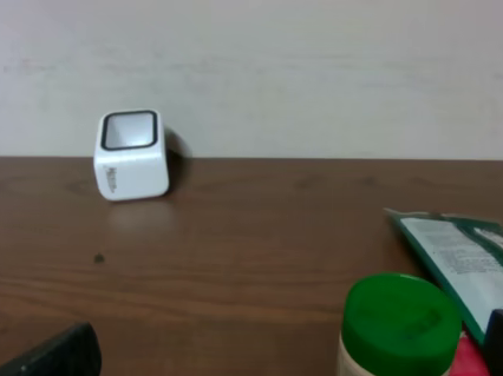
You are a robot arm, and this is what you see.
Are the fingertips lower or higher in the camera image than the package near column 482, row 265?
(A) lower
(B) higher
A
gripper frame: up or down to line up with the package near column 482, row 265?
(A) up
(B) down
B
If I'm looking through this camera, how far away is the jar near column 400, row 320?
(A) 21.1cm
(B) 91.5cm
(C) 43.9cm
A
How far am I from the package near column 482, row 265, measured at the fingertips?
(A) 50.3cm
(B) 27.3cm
B
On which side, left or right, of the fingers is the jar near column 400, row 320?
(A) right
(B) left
A
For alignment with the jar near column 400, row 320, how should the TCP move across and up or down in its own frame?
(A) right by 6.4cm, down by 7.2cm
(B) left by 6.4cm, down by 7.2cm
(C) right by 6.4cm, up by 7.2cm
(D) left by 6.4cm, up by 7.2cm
A
